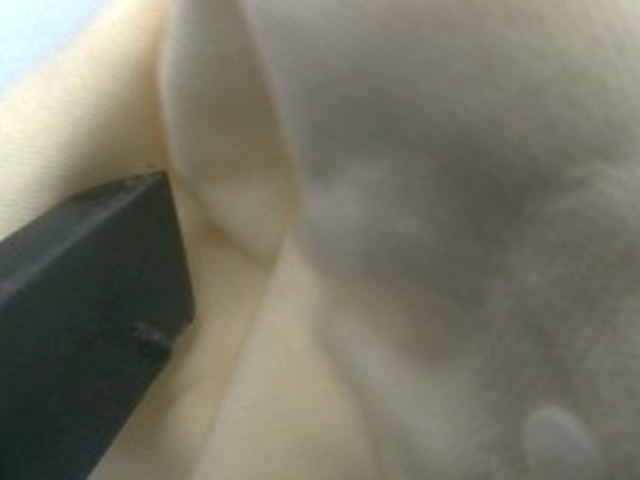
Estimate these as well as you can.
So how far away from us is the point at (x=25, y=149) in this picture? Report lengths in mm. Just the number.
74

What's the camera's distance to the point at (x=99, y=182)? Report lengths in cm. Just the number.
8

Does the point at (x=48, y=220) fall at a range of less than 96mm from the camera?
Yes.

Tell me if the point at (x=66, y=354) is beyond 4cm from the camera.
Yes.

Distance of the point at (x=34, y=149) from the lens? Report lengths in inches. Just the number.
3

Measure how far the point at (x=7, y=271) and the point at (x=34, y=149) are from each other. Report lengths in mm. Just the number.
15

